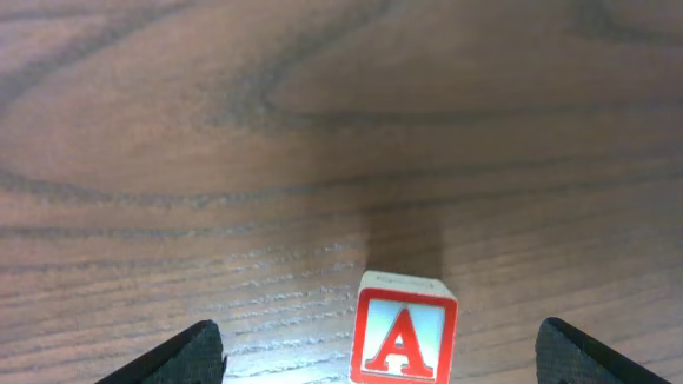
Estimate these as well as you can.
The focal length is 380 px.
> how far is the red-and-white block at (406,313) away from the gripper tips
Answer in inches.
0.7
